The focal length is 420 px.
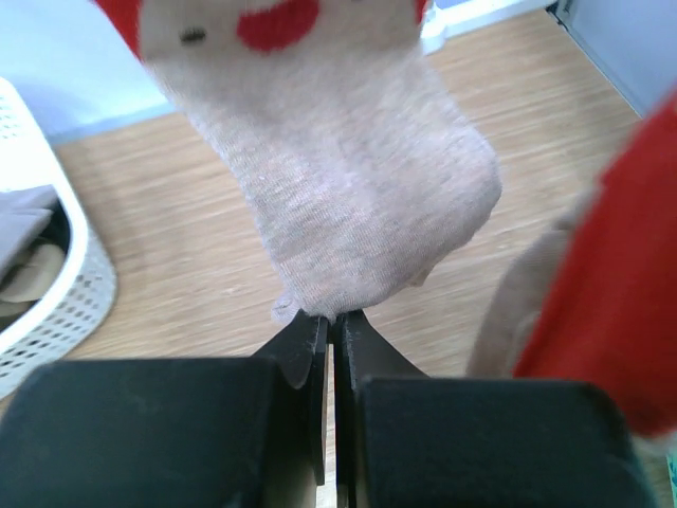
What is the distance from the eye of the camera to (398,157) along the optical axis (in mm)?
125

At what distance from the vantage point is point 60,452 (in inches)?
1.18

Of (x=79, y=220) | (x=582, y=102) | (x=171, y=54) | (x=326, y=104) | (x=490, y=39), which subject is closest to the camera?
(x=171, y=54)

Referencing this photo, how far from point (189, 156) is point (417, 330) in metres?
0.314

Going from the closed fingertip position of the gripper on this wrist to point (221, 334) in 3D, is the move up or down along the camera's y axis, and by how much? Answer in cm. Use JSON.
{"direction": "down", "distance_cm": 5.2}

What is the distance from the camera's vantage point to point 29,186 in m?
0.466

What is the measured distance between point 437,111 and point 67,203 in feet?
1.068

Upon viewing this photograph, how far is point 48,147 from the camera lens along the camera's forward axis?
1.221 ft

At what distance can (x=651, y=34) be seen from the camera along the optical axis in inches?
16.70

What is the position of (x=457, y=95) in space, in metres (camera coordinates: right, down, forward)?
(0.129, -0.174, 0.454)

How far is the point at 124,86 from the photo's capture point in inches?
19.77

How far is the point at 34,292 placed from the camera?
1.104ft

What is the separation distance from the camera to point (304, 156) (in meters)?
0.116

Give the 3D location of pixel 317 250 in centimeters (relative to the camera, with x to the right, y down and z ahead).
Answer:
(-0.6, -0.1, 11.5)

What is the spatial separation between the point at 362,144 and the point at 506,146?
340 millimetres

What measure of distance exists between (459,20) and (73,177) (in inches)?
19.17

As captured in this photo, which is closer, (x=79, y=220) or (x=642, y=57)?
(x=79, y=220)

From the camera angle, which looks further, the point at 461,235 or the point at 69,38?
the point at 69,38

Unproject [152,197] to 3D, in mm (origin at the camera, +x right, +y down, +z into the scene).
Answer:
(-200, -60, 440)

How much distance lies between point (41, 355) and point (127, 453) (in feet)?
1.254

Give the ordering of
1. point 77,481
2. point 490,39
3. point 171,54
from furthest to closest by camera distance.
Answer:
1. point 490,39
2. point 171,54
3. point 77,481

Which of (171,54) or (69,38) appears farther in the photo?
(69,38)

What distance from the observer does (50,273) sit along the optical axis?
0.348 metres

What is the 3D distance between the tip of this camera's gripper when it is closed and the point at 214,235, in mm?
287

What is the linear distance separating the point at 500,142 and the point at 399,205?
34.4 centimetres

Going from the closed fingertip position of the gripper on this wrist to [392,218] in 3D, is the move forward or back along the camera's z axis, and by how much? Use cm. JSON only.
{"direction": "back", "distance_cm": 2.9}

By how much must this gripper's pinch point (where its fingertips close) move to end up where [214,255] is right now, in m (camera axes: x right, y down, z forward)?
(-0.118, -0.016, 0.247)
